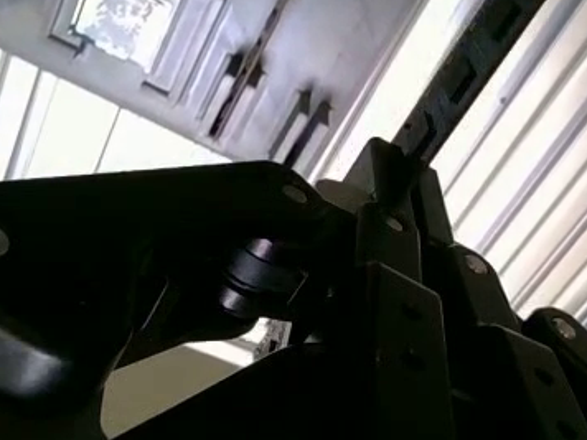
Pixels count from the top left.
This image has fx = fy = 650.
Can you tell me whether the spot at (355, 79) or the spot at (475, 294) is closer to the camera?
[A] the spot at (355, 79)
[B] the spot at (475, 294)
[B] the spot at (475, 294)

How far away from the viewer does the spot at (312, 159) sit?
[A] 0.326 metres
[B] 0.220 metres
[A] 0.326 metres

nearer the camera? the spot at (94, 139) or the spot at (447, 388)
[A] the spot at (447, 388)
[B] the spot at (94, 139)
[A] the spot at (447, 388)

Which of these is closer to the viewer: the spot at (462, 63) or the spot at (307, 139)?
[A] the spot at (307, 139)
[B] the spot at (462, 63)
[B] the spot at (462, 63)

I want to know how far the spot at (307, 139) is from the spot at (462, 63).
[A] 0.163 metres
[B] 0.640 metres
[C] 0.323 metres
[A] 0.163 metres

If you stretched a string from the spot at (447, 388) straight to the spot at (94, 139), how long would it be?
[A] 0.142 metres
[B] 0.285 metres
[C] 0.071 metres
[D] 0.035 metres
[B] 0.285 metres

